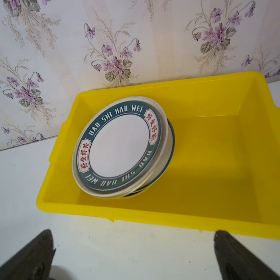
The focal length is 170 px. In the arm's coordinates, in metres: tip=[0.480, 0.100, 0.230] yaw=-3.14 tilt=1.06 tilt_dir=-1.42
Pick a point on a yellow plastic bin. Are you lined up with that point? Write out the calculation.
Yellow plastic bin: at (174, 219)
Where the gripper would land if lowered straight down: (165, 250)
Offset right in the image ≈ 0.023 m
Offset up in the image ≈ 0.028 m
Image right, in the arm's axes = (cos(yaw), sin(yaw)) = (cos(-3.14), sin(-3.14)) = (-1.000, -0.002)
Image up, in the arm's axes = (-sin(yaw), cos(yaw)) = (0.002, -1.000)
Move = offset right × image right + offset up × image up = 0.023 × (-1.000, -0.002) + 0.028 × (0.002, -1.000) = (-0.023, -0.028) m
Goal = tip + move = (0.480, 0.100) + (-0.023, -0.028) = (0.457, 0.072) m
Length of the move = √((-0.023)² + (-0.028)²) = 0.036 m
Lined up (within 0.02 m)? 0.036 ≥ 0.02, so no
